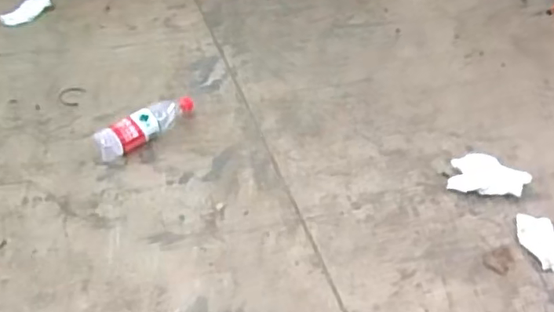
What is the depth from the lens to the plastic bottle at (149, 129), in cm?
114.0
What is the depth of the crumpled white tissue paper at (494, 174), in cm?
108.6
